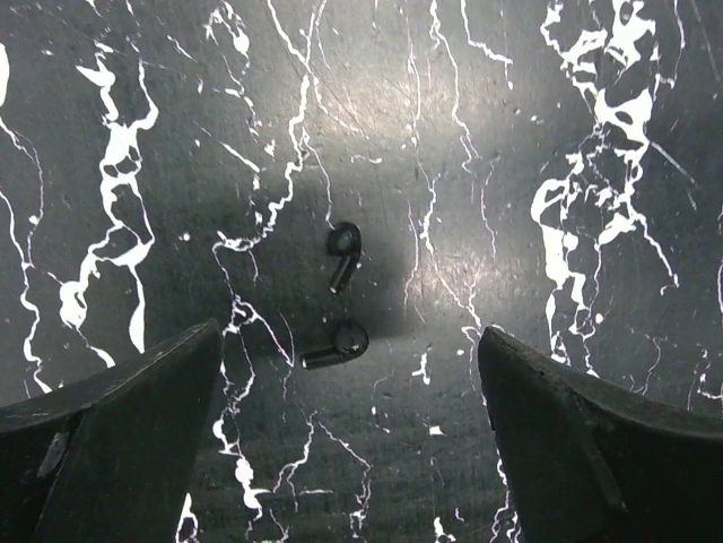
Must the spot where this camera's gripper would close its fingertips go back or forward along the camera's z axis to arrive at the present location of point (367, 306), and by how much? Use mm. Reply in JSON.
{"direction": "forward", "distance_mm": 55}

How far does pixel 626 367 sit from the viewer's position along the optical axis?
8.90 inches

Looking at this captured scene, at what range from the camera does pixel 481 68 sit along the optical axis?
18.7 centimetres

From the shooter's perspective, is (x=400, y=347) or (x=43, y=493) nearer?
(x=43, y=493)

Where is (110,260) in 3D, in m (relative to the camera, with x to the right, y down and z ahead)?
(-0.104, -0.006, 0.188)

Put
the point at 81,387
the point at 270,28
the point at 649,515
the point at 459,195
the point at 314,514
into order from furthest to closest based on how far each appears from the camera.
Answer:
the point at 314,514 → the point at 459,195 → the point at 270,28 → the point at 81,387 → the point at 649,515

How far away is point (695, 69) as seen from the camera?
196 millimetres

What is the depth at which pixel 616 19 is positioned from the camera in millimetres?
188

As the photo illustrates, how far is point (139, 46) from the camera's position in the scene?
171mm

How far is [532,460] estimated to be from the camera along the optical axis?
10.0 centimetres

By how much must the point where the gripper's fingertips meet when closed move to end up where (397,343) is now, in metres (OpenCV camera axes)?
(0.023, 0.014, 0.061)

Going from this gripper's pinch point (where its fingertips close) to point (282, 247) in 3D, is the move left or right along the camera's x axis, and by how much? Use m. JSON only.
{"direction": "left", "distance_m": 0.029}

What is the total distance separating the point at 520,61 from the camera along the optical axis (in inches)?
7.38

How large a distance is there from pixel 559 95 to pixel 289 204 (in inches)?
5.01

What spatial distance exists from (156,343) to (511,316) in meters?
0.17

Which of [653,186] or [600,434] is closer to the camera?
[600,434]

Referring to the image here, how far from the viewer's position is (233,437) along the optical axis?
0.21 m

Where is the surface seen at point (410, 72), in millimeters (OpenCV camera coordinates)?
(24, -84, 184)

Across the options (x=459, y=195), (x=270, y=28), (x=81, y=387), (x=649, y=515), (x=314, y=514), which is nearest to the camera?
(x=649, y=515)

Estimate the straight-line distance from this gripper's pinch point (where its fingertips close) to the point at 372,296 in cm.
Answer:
5.6

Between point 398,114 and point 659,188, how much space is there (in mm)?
130

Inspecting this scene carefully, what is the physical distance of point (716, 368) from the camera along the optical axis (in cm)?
23.2

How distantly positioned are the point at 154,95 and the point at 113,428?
0.465 feet

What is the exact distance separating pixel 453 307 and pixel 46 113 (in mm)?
189

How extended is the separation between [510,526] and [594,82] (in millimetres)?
229

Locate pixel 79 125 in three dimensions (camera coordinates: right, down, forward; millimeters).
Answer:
(-109, -60, 175)

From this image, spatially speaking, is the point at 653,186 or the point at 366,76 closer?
the point at 366,76
